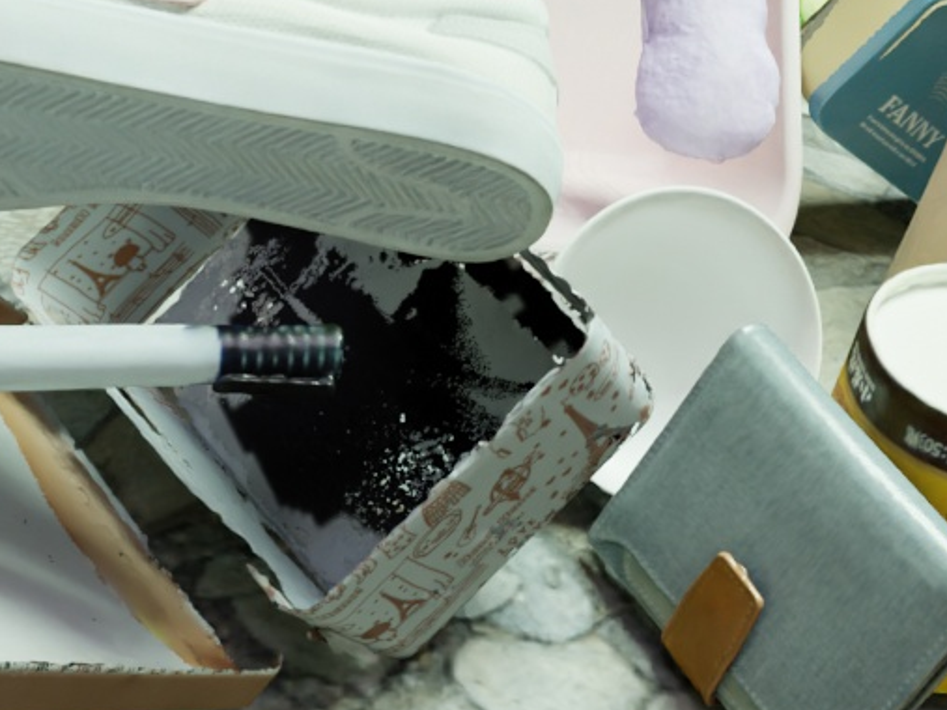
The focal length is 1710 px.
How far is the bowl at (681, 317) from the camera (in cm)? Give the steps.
Edges: (591, 480), (822, 351)
Actual span ≈ 10.1 cm
Span in pixels = √((822 - 591)² + (480 - 351)²) = 265 px
Distance from the camera = focal length · actual span / span in pixels = 1710 · 10.1 / 265 = 65.2 cm
